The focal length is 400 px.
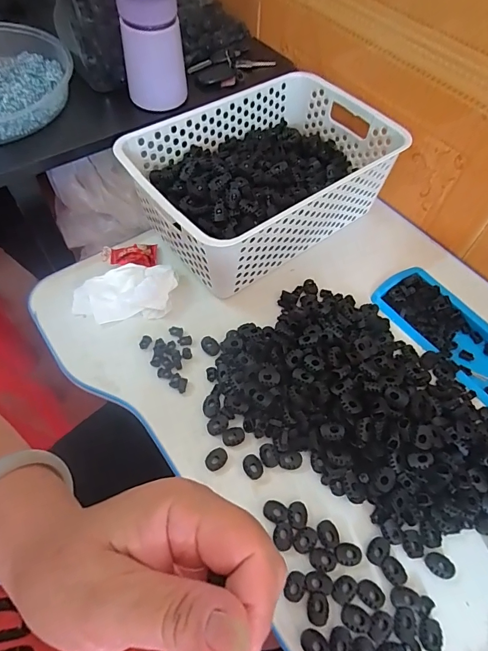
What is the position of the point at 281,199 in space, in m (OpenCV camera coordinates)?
(0.043, -0.146, 0.461)

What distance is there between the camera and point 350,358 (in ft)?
1.280

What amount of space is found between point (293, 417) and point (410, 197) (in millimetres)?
367

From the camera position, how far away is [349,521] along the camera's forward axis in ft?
1.153

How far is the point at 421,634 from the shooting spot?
1.010 ft

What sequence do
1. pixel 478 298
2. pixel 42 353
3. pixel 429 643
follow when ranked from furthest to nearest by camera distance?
pixel 42 353 > pixel 478 298 > pixel 429 643

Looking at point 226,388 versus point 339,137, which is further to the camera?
point 339,137

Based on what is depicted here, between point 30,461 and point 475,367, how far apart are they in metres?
0.459

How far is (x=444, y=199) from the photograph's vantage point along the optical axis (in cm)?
51.8

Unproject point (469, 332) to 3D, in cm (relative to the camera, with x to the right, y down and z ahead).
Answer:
(27.7, 0.8, 48.6)

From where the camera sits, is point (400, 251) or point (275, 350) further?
point (400, 251)

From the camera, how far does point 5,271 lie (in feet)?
4.266

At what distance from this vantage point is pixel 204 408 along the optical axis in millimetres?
401

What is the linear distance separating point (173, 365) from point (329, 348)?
165 mm

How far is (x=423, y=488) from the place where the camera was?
1.152ft

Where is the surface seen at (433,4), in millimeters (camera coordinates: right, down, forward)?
(200, -338, 419)

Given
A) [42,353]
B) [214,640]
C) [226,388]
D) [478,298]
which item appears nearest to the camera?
[214,640]

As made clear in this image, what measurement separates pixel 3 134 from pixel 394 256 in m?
0.498

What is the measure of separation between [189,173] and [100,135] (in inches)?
4.67

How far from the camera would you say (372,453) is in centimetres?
35.4

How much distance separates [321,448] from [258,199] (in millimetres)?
278

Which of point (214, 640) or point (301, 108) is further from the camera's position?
point (301, 108)

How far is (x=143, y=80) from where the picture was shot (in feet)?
1.628
